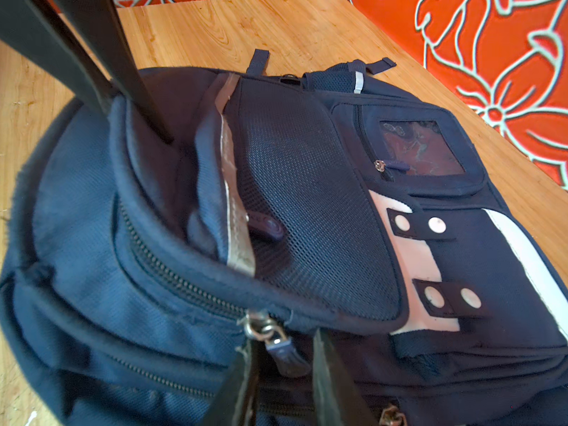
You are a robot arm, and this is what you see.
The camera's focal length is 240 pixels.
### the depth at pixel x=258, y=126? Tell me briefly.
15.8 cm from the camera.

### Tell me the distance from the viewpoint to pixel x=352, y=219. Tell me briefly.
About 14.5 cm from the camera.

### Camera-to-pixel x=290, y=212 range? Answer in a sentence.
That's 12.3 cm.

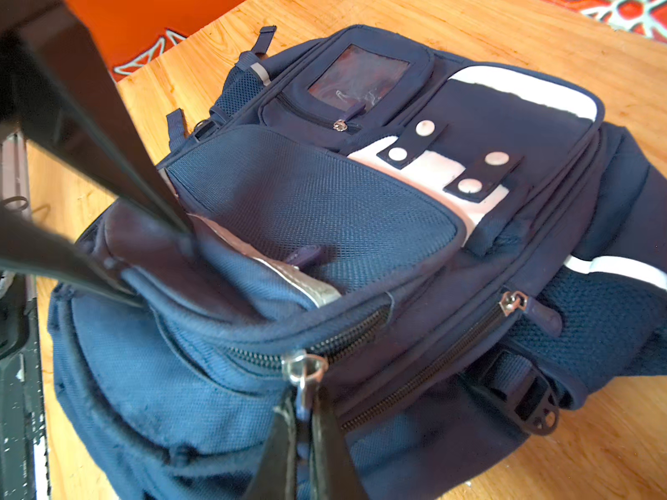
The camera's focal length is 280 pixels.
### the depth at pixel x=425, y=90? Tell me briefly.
27.6 cm from the camera.

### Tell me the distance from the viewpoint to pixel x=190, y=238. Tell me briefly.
About 12.9 cm from the camera.

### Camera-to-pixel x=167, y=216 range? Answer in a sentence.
That's 12.0 cm.

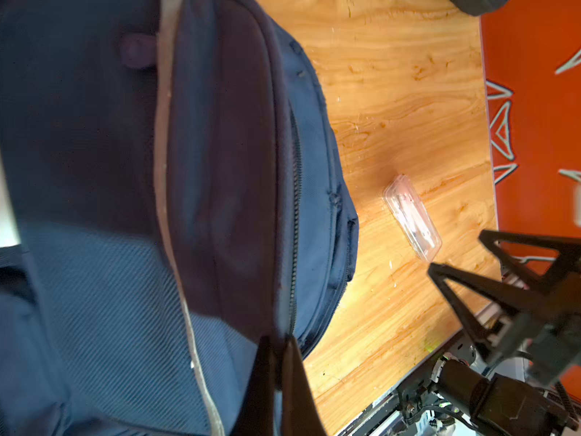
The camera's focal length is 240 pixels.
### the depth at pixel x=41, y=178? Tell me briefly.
12.0 cm from the camera.

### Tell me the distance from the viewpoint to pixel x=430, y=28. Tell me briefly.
About 37.8 cm from the camera.

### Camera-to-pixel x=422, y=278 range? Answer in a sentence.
That's 42.1 cm.

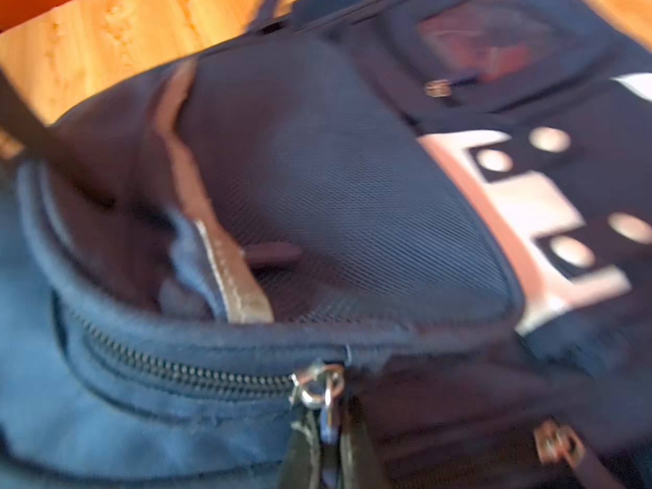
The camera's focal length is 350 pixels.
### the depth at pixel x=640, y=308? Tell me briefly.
13.9 cm from the camera.

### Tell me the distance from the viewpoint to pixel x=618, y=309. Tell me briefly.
About 13.8 cm from the camera.

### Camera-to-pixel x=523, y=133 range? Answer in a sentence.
That's 19.1 cm.

